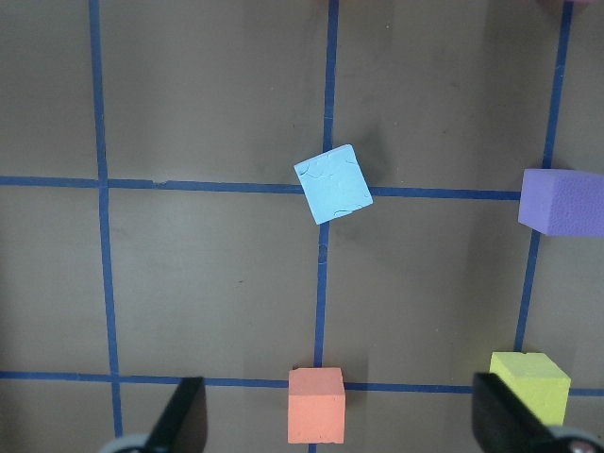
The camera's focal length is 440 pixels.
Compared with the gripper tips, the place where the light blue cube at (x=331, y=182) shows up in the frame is higher.
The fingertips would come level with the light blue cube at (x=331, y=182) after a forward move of 0.268 m.
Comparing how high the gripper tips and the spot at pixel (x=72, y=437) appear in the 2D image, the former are higher.
